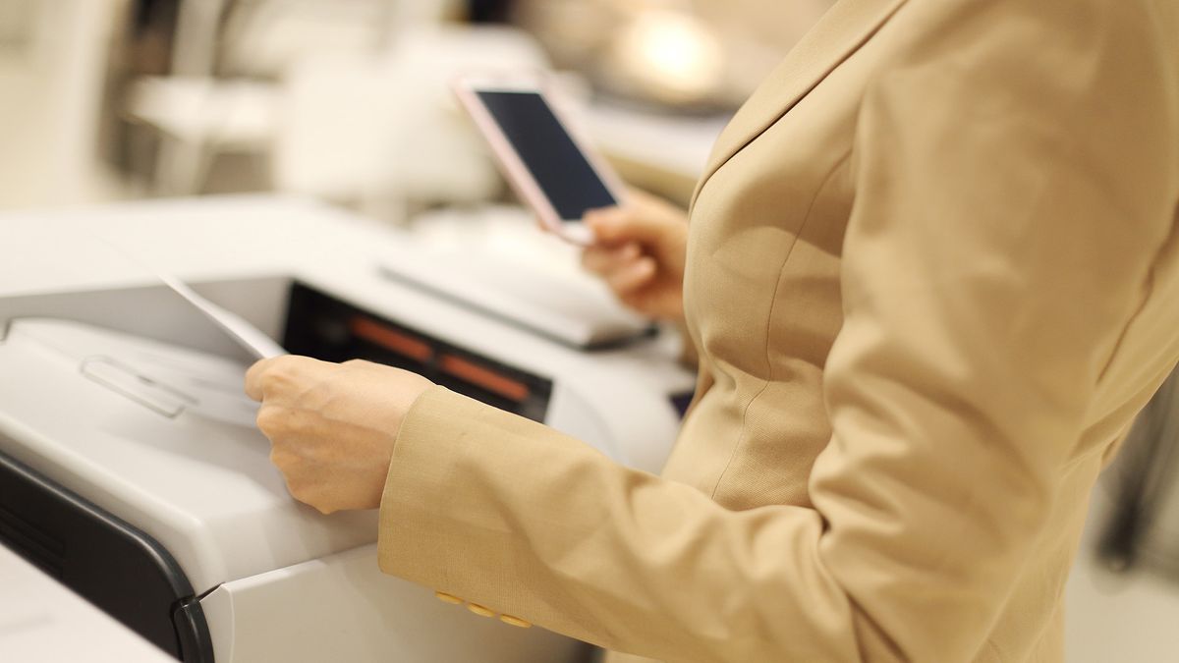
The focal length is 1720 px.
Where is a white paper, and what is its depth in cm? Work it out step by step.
Location: (228, 321)
Edges: (157, 274), (281, 356)
Span in the image = √((281 − 157)² + (356 − 274)²) = 149 px
Actual span ≈ 9.1 cm
Distance = focal length × actual span ÷ span in the image = 1720 × 9.1 ÷ 149 = 105.0 cm
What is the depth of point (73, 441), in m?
1.058
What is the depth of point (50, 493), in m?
1.047
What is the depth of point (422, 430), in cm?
97.2
